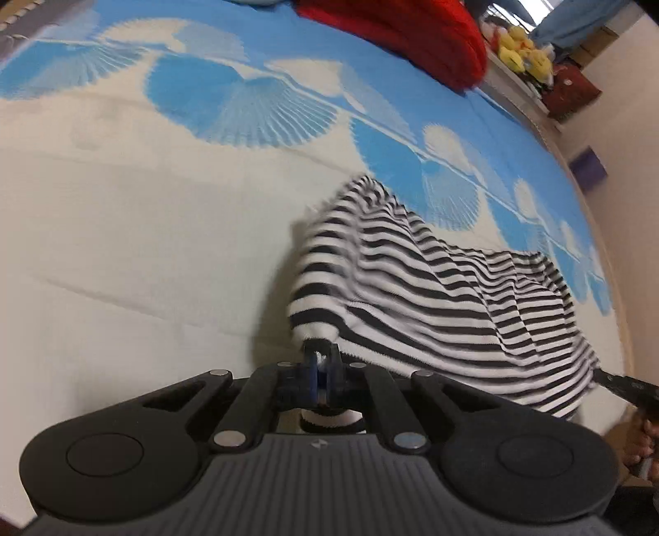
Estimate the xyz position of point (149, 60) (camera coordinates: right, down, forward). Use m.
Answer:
(-0.235, -0.293, 0.287)

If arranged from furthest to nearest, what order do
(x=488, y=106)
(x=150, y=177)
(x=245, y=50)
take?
1. (x=488, y=106)
2. (x=245, y=50)
3. (x=150, y=177)

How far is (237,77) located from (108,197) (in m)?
0.25

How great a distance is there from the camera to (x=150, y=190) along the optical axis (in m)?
0.23

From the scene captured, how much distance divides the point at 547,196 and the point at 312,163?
2.783 feet

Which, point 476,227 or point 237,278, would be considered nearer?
point 237,278

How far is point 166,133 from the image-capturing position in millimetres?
260

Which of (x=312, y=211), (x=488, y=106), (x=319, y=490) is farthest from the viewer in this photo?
(x=488, y=106)

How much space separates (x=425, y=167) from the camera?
443 millimetres

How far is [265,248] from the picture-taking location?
10.24 inches

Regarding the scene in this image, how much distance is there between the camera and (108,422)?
55 millimetres

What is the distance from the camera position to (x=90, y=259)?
18.6cm

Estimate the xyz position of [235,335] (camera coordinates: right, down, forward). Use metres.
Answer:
(-0.065, 0.044, 0.218)

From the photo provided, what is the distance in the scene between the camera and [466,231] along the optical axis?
16.51 inches

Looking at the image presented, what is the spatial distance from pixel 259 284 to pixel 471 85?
889 millimetres

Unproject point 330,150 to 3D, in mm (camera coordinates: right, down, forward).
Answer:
(10, -155, 354)

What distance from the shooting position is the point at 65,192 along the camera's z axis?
18.9 centimetres

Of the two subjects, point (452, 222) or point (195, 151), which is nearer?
point (195, 151)

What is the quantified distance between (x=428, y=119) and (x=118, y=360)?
636 mm

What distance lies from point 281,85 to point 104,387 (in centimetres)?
41.4

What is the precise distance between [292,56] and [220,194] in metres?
0.34

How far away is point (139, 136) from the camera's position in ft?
0.80

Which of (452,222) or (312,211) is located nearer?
(312,211)
